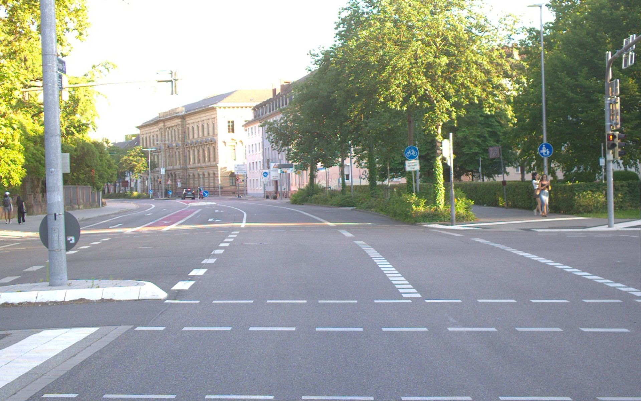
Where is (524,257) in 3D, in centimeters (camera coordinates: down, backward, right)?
(125, -2385, 430)

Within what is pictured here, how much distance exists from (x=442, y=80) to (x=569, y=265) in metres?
24.6

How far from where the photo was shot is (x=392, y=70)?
43229 millimetres

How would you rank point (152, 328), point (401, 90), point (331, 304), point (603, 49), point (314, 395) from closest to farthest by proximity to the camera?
point (314, 395) → point (152, 328) → point (331, 304) → point (401, 90) → point (603, 49)

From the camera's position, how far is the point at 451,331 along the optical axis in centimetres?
1204

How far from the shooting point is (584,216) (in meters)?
43.8

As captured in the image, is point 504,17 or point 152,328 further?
point 504,17

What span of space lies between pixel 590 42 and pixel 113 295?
118ft

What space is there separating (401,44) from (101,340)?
1285 inches

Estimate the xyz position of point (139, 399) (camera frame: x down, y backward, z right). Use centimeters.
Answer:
(144, -818, -128)

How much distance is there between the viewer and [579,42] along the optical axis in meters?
47.4

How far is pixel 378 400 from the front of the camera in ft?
27.0

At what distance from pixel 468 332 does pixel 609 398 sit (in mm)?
3840

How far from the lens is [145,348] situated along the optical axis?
10.7m

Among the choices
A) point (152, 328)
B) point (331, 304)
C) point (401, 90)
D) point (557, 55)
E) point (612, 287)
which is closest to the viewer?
point (152, 328)

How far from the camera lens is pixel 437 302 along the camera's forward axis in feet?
49.7

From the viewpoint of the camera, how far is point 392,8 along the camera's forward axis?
140 ft

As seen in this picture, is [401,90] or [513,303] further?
[401,90]

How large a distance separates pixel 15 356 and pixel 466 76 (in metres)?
32.4

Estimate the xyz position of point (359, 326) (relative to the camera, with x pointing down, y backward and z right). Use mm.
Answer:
(1415, -12477, 442)

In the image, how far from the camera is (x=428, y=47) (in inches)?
1571

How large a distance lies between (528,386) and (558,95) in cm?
4448

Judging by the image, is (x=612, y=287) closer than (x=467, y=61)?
Yes
